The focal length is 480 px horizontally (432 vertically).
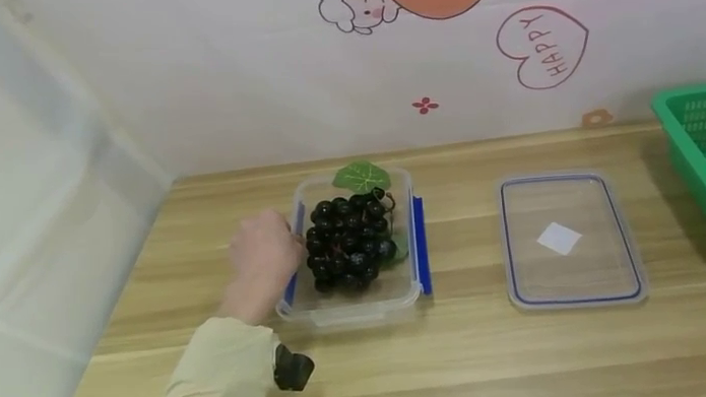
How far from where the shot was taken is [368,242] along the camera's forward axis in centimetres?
54.9

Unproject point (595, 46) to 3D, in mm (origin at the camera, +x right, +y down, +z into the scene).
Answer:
(296, -210, 546)

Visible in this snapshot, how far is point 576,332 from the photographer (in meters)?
0.460

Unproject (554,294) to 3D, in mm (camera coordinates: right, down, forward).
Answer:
(212, 114, 489)

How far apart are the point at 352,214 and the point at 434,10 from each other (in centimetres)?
26.9

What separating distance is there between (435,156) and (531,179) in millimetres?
145

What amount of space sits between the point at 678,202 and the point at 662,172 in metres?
0.056

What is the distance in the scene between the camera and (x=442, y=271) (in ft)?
1.795

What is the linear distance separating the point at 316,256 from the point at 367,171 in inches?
4.90

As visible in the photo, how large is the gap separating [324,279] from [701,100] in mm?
514

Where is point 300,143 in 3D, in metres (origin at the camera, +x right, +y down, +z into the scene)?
(-0.073, -0.088, 0.719)

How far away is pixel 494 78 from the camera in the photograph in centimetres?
59.6

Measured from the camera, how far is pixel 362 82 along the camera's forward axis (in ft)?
2.024

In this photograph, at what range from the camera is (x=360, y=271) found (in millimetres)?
536

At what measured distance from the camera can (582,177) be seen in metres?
0.589

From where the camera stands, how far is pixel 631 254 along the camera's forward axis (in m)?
0.490

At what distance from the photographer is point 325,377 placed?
1.643 feet
